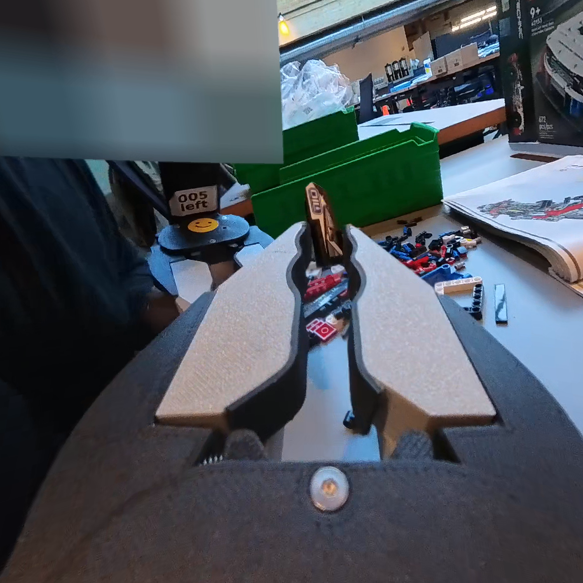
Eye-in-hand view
line length pixel (70, 313) to the open instruction booklet @ (574, 220):
434 millimeters.
depth of pixel (504, 248):
302 millimeters.
straight-line distance pixel (504, 248) to pixel (285, 420):
317 millimeters.
the open instruction booklet @ (574, 220) z-depth:
251 millimeters.
pixel (163, 433) depth (from camera):
67 millimeters.
